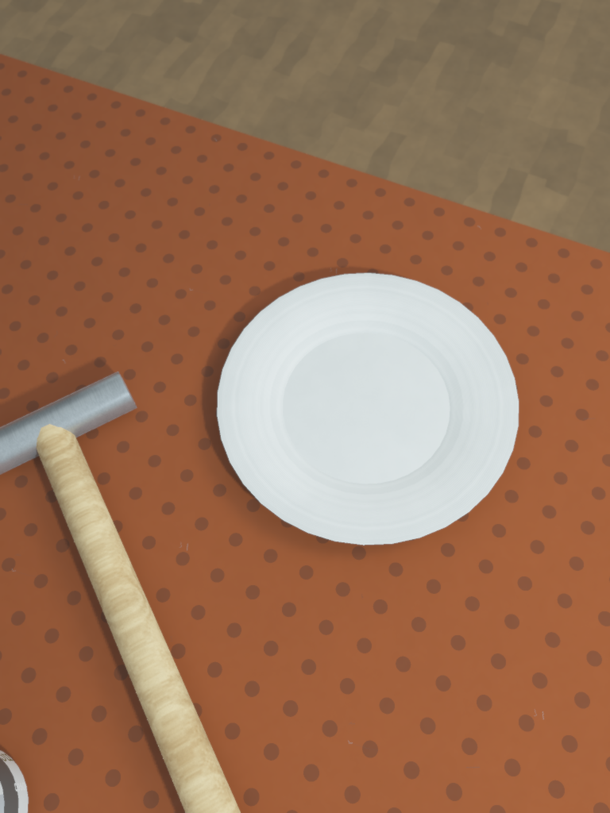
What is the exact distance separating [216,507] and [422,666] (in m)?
0.155

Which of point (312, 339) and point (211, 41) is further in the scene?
point (211, 41)

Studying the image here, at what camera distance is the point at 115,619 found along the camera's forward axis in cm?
40.0

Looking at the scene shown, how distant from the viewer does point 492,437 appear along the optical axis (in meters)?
0.449

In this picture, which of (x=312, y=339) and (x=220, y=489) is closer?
(x=220, y=489)

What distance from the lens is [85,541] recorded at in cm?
41.9

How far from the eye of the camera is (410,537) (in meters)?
0.422

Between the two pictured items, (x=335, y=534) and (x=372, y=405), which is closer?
(x=335, y=534)

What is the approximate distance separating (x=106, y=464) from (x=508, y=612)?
26.5cm

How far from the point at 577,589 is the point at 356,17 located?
1772 mm

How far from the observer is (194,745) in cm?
37.2

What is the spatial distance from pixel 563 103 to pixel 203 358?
150.3 cm

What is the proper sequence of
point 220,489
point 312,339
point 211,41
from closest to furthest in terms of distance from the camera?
point 220,489 < point 312,339 < point 211,41

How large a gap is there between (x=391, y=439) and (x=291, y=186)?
22.6cm

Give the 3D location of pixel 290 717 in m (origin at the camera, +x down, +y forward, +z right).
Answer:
(0.172, 0.398, -0.008)

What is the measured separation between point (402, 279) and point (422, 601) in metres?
0.218

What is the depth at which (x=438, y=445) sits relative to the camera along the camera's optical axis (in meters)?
0.459

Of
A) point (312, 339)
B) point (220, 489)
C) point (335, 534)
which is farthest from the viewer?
point (312, 339)

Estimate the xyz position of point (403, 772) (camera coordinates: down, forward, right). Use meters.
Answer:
(0.196, 0.384, 0.053)

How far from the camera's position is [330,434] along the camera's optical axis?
46.5cm

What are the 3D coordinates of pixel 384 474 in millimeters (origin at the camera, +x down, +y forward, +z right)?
(43, 452, 50)

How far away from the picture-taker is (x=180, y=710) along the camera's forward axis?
1.245 ft

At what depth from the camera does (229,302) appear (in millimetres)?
515
